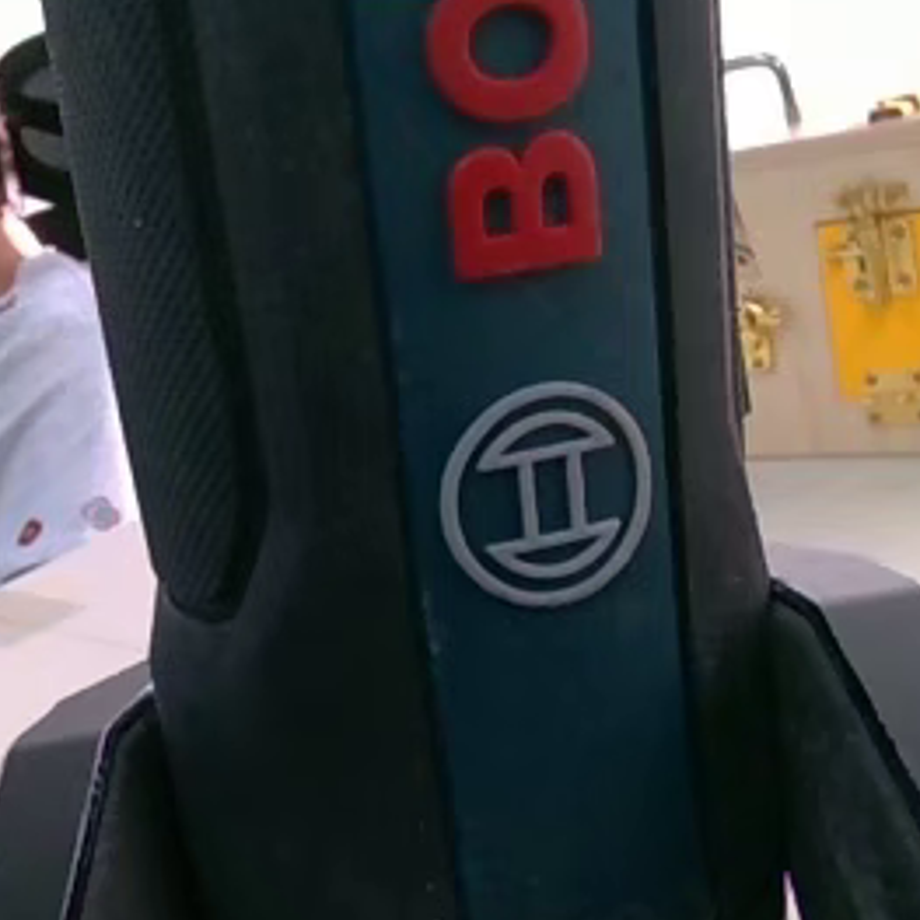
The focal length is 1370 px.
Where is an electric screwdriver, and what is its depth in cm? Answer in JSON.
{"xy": [386, 26], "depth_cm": 6.1}
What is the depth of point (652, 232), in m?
0.068
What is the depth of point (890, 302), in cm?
52.6
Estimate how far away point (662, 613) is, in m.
0.073
